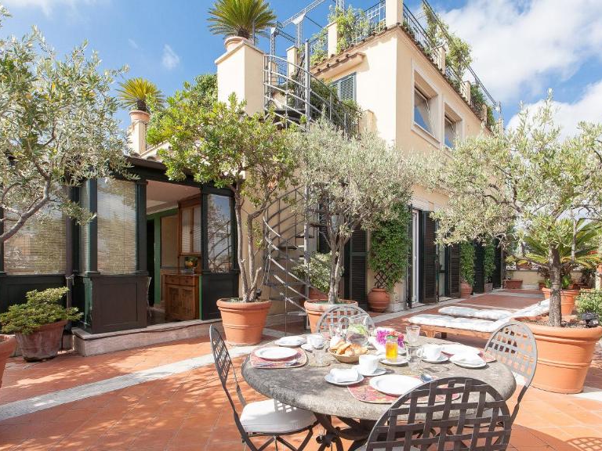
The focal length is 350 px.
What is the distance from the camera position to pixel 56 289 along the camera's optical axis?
4.69 m

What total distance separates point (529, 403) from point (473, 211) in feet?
7.04

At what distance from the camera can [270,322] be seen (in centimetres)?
653

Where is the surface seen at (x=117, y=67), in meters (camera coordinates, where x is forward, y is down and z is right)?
(3.28, -1.42, -1.64)

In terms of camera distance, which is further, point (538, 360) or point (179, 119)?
point (179, 119)

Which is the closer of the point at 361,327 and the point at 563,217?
the point at 361,327

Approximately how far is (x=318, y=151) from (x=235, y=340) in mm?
2902

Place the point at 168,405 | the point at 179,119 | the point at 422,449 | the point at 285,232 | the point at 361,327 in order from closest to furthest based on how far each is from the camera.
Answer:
the point at 422,449, the point at 361,327, the point at 168,405, the point at 179,119, the point at 285,232

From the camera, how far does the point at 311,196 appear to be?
5.46m

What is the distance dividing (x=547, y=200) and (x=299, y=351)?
2790 mm

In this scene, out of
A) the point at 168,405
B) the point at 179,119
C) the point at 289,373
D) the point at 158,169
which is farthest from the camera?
the point at 158,169

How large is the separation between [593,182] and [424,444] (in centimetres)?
323

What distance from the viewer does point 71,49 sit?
3.03m

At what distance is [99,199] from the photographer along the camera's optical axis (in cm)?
490

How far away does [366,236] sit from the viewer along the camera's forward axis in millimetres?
7738

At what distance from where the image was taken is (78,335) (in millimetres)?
4660

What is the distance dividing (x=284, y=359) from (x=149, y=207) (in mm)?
7219

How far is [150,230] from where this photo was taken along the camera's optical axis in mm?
9016

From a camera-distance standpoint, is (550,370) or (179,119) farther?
(179,119)

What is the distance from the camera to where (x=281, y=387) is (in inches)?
63.8

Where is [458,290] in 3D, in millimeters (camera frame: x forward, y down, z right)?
(10574, 2017, 4889)

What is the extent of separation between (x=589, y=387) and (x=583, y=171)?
2.14 metres

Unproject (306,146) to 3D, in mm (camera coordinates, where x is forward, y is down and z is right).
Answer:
(5090, -1150, 96)
